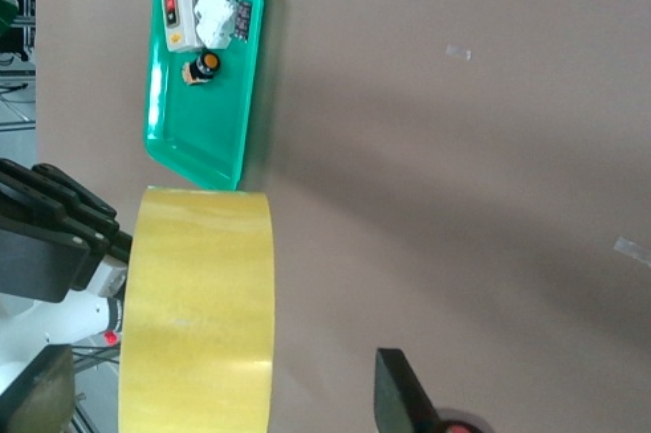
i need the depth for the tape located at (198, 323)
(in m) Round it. 0.17 m
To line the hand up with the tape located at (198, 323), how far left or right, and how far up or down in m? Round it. left 0.01 m, then up 0.01 m
